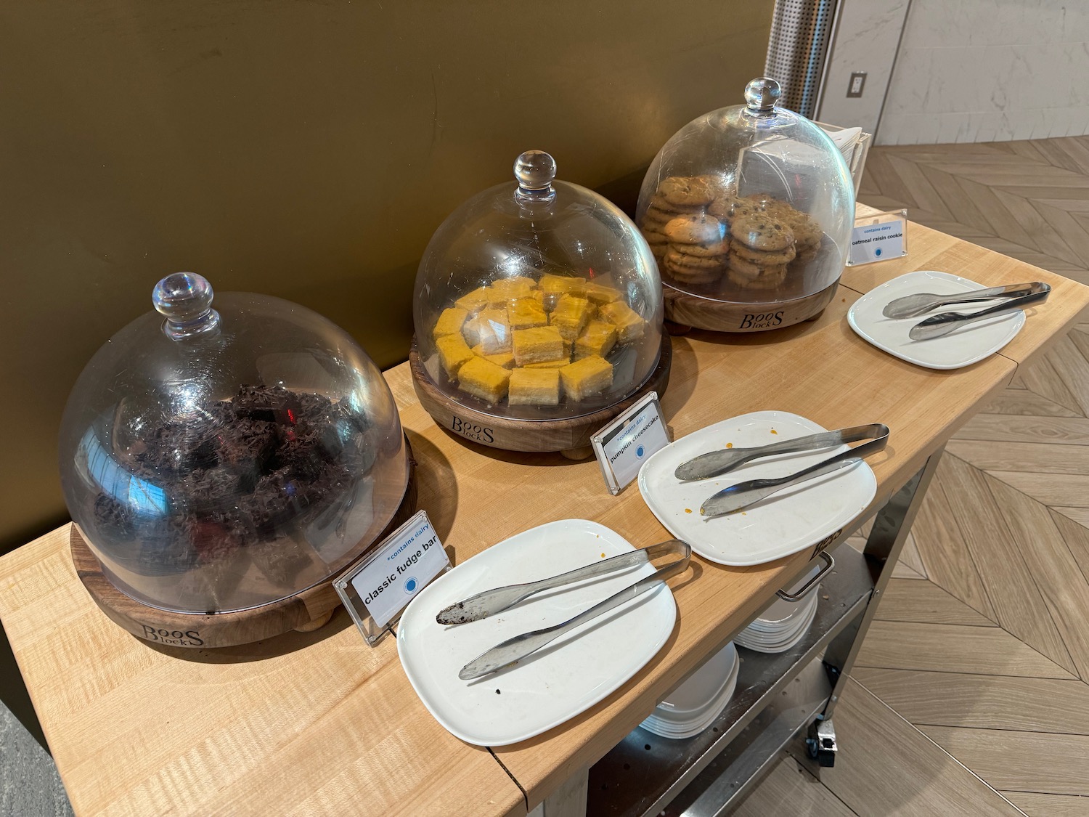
Estimate, in the real 3D scene, the distance from the glass cloche dome at (x=230, y=452) to the stack of cookie at (x=725, y=234). In cm, please. Round it. Say it as you would aloud. Fifty-six centimetres
Can the hand, opened 10 centimetres, get around the glass cloche dome at (x=230, y=452)? Write 1 for yes and 0 for no. 0
Estimate which is larger: the stack of cookie at (x=725, y=234) or the label holder at (x=370, y=560). The stack of cookie
